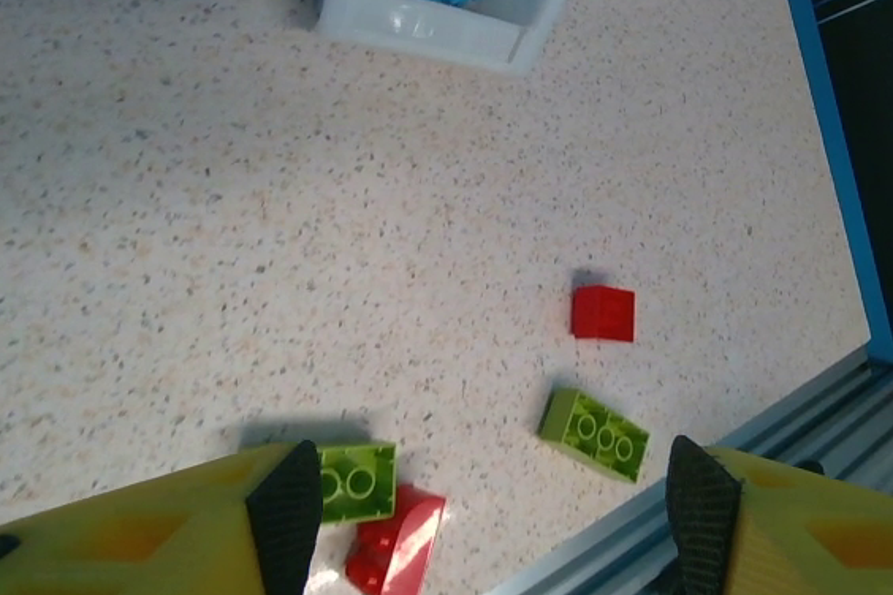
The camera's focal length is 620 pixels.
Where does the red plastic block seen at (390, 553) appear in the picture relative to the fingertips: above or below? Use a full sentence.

The red plastic block seen at (390, 553) appears below the fingertips in the picture.

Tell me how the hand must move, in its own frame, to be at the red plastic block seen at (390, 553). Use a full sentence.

The TCP reaches the red plastic block seen at (390, 553) after a tool-frame translation of 45 mm to the left, 161 mm down and 106 mm forward.

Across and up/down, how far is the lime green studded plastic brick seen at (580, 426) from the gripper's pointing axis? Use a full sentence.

In the tool frame, pointing the fingers straight at the lime green studded plastic brick seen at (580, 426) calls for a shift of 48 mm to the right and 177 mm down.

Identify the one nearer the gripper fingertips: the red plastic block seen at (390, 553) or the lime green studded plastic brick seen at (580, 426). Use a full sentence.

If you compare the red plastic block seen at (390, 553) and the lime green studded plastic brick seen at (580, 426), the one nearest the gripper jaws is the red plastic block.

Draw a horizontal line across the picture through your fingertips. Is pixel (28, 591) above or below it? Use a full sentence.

In the picture, pixel (28, 591) is below the fingertips.

